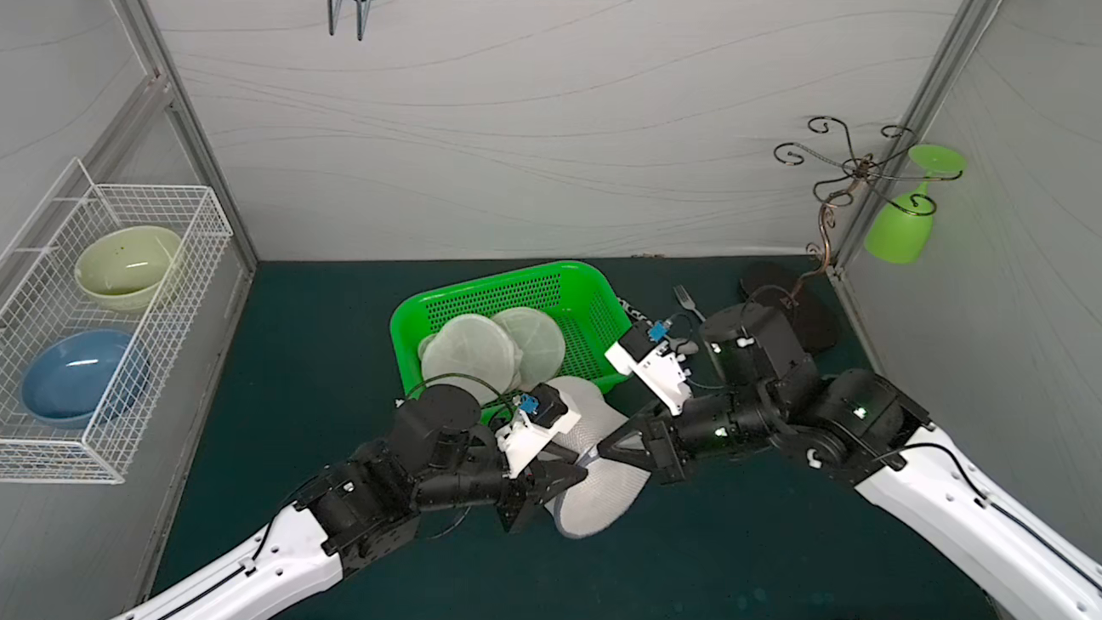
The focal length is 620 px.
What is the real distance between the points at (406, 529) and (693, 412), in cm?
27.7
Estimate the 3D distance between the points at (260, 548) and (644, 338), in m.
0.376
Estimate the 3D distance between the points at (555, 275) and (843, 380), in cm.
64.0
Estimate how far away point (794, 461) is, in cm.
48.8
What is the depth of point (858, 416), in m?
0.469
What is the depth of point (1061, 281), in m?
0.776
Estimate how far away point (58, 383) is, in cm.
64.9
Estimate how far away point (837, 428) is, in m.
0.462
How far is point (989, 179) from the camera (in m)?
0.896
